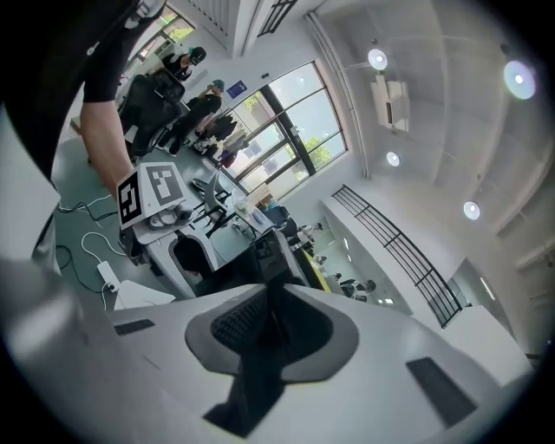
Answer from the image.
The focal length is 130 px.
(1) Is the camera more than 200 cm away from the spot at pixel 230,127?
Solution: yep
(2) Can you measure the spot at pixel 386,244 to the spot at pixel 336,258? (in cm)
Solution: 288
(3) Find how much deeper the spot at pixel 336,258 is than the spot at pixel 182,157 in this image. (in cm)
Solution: 367
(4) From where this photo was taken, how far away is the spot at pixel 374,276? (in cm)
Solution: 404
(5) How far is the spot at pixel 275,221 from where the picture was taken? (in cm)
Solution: 349
